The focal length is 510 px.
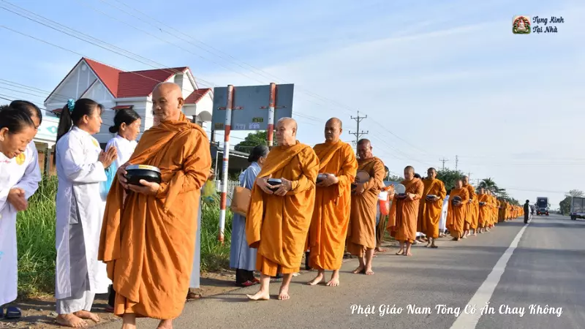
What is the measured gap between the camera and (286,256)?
17.6 ft

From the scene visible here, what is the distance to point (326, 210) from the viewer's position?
6383 millimetres

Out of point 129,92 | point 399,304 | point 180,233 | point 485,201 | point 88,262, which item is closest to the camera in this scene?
point 180,233

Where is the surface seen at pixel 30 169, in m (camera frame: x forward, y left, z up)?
(4.14, 2.13, -0.04)

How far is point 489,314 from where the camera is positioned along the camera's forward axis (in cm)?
492

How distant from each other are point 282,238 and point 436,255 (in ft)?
20.1

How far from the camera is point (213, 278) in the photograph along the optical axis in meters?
6.89

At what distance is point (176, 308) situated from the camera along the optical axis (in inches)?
139

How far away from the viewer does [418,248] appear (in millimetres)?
12211

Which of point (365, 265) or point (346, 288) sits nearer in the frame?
point (346, 288)

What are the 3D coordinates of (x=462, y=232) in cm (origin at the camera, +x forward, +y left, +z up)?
(1616, -537, -214)

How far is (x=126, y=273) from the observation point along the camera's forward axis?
11.3ft

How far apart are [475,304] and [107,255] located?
12.4ft

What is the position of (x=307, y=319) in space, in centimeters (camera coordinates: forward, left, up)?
(462, -14, -140)

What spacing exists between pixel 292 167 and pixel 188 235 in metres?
2.20

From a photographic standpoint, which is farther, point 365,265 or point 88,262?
point 365,265

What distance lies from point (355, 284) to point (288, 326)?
7.81 ft

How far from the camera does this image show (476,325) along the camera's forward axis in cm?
448

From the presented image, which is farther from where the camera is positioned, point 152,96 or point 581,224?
point 581,224

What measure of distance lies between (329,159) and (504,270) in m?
3.70

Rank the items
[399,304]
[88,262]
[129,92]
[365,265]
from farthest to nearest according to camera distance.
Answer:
[129,92] > [365,265] > [399,304] > [88,262]

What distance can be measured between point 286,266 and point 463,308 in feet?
6.04

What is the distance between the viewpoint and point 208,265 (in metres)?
7.41
